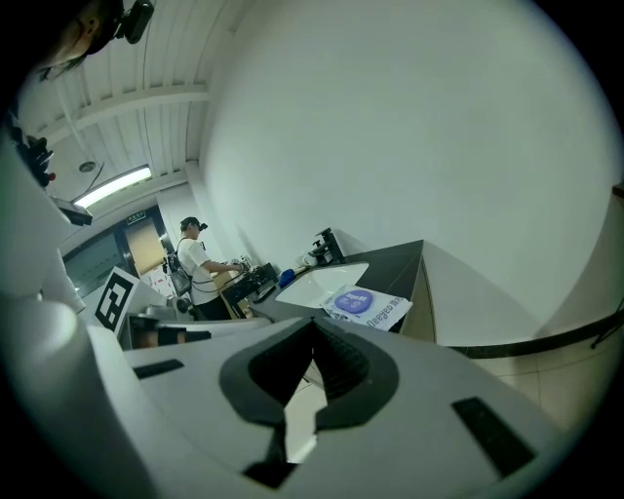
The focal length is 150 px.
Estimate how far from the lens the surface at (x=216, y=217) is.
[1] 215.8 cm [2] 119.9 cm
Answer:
1
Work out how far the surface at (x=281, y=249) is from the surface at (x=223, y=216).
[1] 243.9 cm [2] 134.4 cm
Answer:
2
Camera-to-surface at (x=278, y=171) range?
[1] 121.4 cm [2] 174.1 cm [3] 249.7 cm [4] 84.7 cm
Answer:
4
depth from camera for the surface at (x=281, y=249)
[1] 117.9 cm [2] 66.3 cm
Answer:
1
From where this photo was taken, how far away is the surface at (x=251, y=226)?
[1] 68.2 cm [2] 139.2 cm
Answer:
2
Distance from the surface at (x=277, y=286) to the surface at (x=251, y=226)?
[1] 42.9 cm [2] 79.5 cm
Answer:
2
